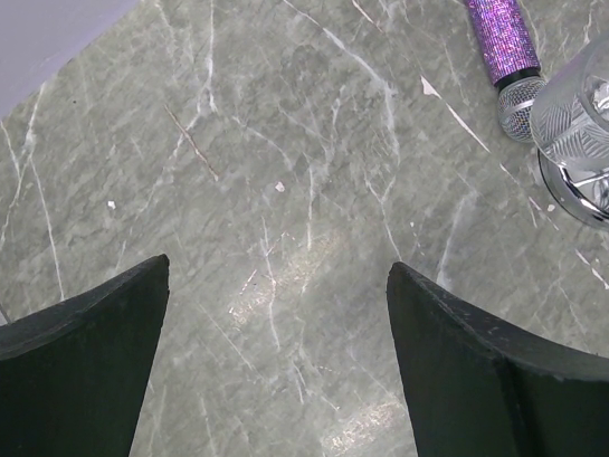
The direct distance between the surface at (521, 164) and the surface at (420, 122) works out to 10.3 cm.
From the camera, the surface at (533, 57) is more distant than the surface at (557, 139) by 11.4 cm.
The depth of the surface at (420, 122) is 43.1 cm.
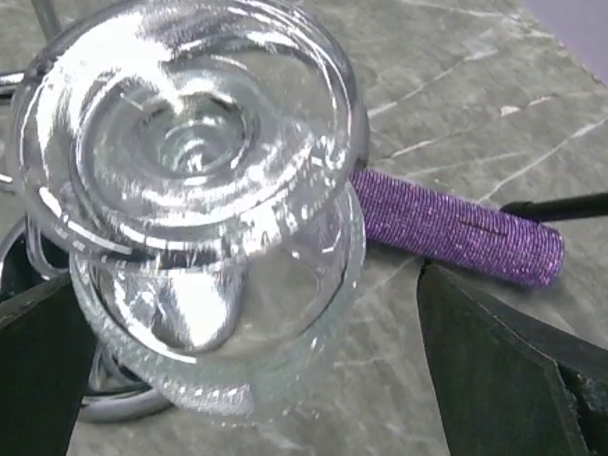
The direct distance between the surface at (493, 264) and the surface at (408, 173) works out to 9.1 cm.
From the camera, the surface at (493, 264) is more distant than the surface at (196, 56) by 23.1 cm.
The depth of the surface at (518, 383) is 9.0 cm.
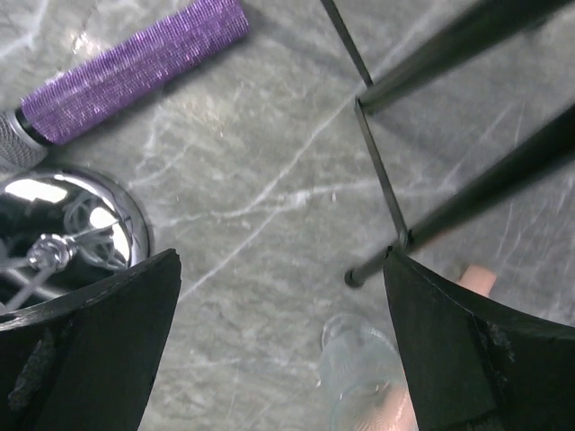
The direct distance between the surface at (82, 333) and the surface at (58, 174) works out to 26.8 cm.
From the camera, the surface at (195, 161) is more distant than the surface at (82, 333) by 23.4 cm.
The depth of the surface at (58, 174) is 29.5 cm.
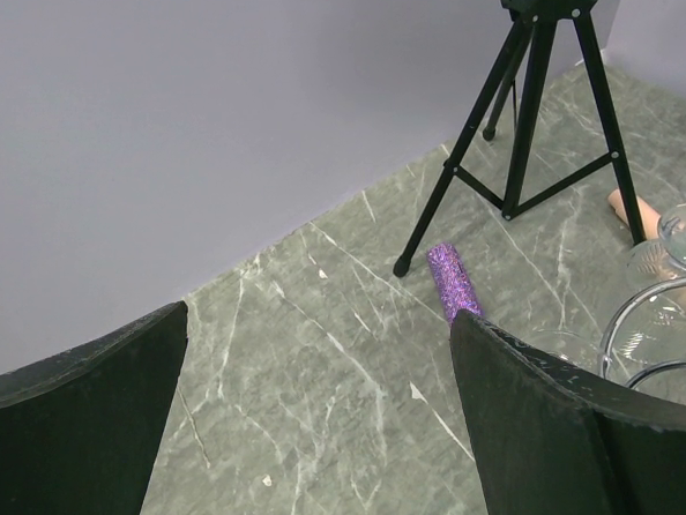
The direct distance between the surface at (179, 293) and the surface at (4, 64) works out to 32.7 cm.
The depth of the surface at (179, 293) is 60.6 cm.
